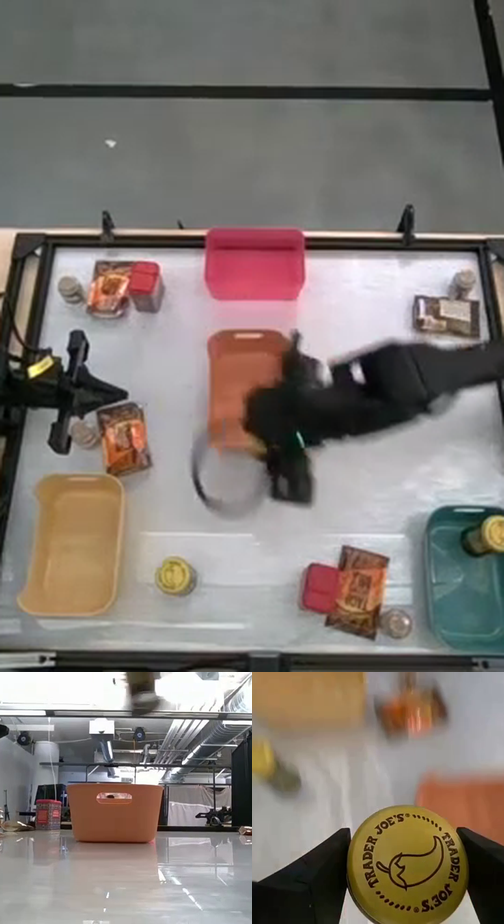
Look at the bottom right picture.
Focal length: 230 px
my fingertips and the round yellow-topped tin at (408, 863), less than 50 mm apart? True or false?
True
